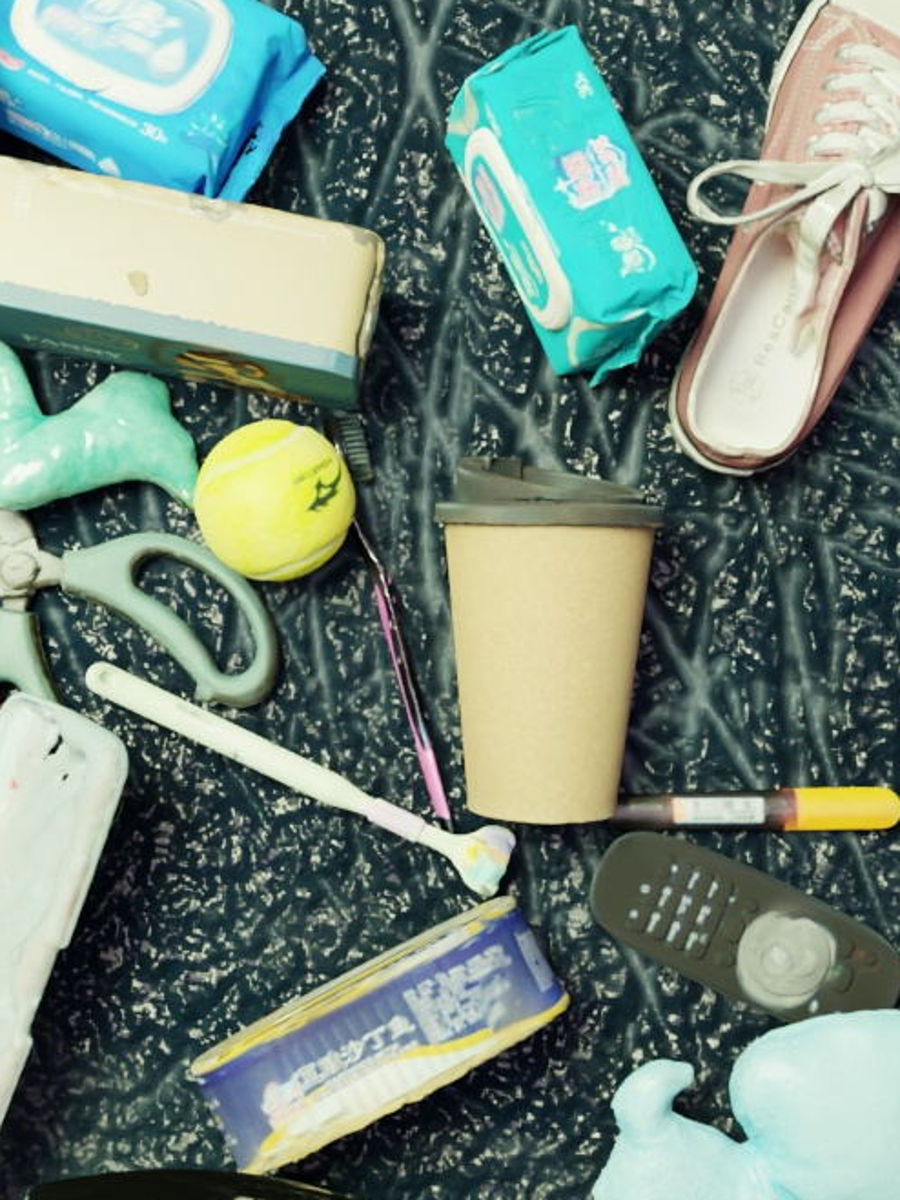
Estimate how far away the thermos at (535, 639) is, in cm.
67.4
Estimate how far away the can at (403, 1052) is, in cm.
66.6
